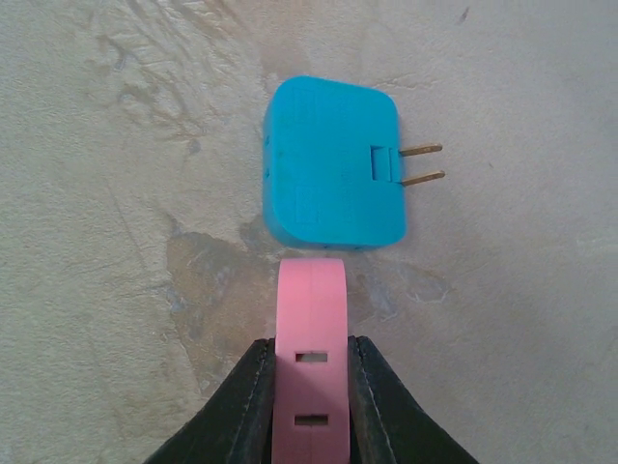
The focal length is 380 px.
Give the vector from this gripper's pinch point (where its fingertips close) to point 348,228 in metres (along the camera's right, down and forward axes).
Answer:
(0.013, -0.034, 0.041)

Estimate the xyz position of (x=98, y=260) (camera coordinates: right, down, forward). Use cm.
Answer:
(-6.8, 1.0, 12.2)

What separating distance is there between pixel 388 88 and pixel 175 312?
13.4 centimetres

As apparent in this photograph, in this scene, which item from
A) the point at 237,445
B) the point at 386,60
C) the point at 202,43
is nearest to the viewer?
the point at 237,445

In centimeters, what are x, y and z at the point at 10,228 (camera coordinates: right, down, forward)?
(-9.2, 0.0, 11.5)

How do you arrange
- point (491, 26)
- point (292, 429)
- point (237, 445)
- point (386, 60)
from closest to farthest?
point (237, 445) → point (292, 429) → point (386, 60) → point (491, 26)

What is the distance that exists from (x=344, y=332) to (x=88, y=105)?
11.6cm

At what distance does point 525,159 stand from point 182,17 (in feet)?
0.586

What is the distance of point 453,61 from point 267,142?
119 millimetres

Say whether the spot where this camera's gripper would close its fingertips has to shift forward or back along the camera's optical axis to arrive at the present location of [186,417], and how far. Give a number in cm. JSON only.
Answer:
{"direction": "forward", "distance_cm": 2.6}

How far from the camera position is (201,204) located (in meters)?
0.137

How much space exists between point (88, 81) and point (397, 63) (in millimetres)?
133

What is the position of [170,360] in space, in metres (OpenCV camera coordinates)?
(-0.045, 0.043, 0.123)

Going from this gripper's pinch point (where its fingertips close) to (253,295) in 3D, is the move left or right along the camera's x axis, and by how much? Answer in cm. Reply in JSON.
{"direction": "left", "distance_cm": 2.1}

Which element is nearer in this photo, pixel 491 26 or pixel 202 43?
pixel 202 43

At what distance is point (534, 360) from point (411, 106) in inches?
5.18

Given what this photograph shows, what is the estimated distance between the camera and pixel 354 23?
0.177 m

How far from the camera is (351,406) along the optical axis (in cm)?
8.1

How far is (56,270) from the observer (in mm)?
117

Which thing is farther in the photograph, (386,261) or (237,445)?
(386,261)

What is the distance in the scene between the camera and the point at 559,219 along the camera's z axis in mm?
198

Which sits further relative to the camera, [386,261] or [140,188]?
[386,261]

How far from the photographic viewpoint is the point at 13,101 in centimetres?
12.2

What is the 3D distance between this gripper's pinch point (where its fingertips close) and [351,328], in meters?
0.054

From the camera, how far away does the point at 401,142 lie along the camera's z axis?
172 millimetres

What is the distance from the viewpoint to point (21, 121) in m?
0.122

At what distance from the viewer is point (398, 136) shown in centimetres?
15.3
